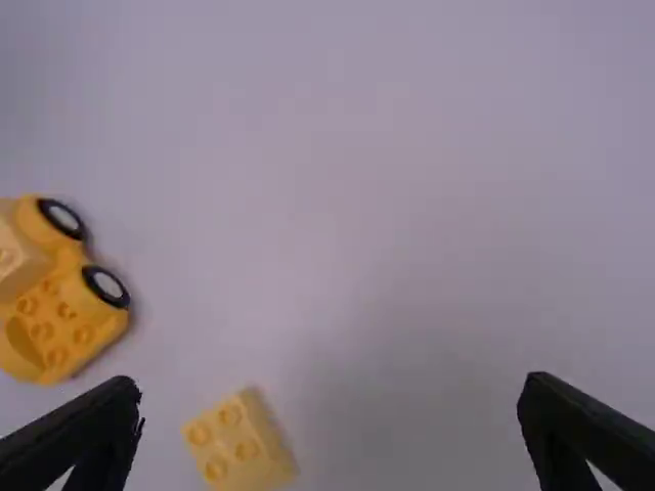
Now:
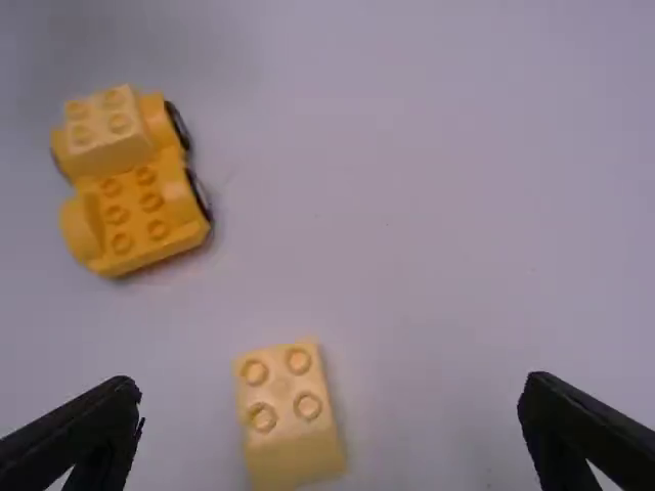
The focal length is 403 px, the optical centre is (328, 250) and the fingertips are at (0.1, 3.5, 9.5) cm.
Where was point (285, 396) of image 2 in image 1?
[228, 447]
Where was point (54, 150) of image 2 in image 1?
out of view
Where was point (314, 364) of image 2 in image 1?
[244, 415]
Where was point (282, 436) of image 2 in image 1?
[235, 477]
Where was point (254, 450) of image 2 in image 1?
out of view
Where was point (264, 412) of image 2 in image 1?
[216, 464]
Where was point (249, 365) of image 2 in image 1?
[194, 432]
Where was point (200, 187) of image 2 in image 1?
[105, 278]
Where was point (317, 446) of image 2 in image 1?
[265, 476]
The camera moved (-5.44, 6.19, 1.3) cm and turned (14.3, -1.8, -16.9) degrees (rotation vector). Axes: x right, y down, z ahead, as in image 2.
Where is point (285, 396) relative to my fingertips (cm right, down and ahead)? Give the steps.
In image 1: (228, 447)
Lens distortion: small
With the camera's turn undone = (228, 447) rotated by (-14.3, 1.8, 16.9) degrees = (149, 542)
Parallax in y = 542 − 396 = 146 px
Pixels from centre = 542 − 250 = 292 px
Depth = (focal length × move down − pixels from centre × move ahead) / parallax = (403 × 6.19 − 292 × 1.3) / 146 = (2494.57 − 379.6) / 146 = 2114.97 / 146 = 14.5 cm
Right of the camera = (x − centre x) × depth / focal length = (285 − 328) × 14.5 / 403 = -1.5 cm
Down from the camera = (y − centre y) × depth / focal length = (396 − 250) × 14.5 / 403 = 5.3 cm
From the fingertips = (right, down, depth) − fingertips = (-1.5, 5.3, 14.5) − (0.1, 3.5, 9.5) = (-1.6, 1.8, 5.0) cm
Would closing now pinch that exact spot? no
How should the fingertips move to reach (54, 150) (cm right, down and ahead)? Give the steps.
In image 1: out of view, so can't triangulate
Depth by eye ≈ 18.3 cm
Right of the camera ≈ -12.6 cm
Down from the camera ≈ -4.6 cm
From the fingertips = (right, down, depth) − fingertips = (-12.6, -4.6, 18.3) − (0.1, 3.5, 9.5) = (-12.7, -8.1, 8.8) cm
Would closing now pinch that exact spot? no
